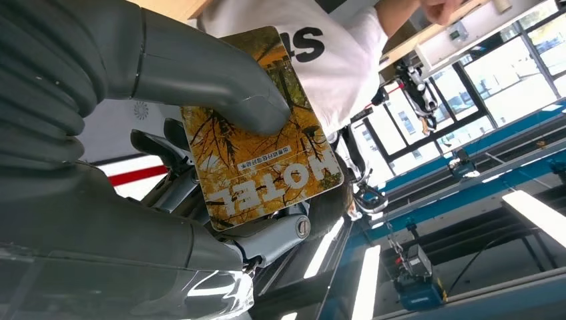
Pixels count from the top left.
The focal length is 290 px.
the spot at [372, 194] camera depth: 2.13 meters
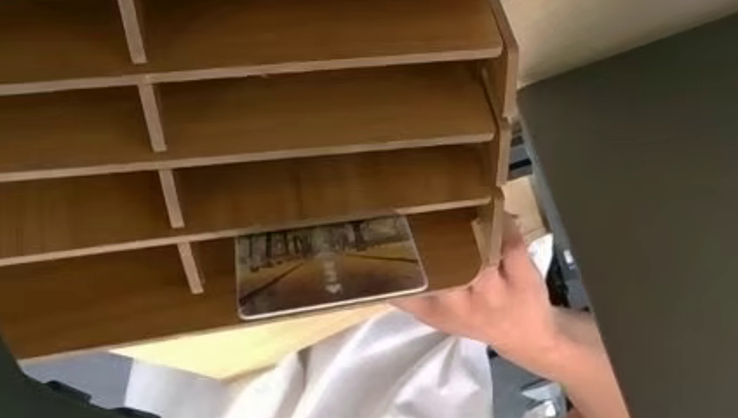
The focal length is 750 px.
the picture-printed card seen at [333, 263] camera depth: 0.23 meters
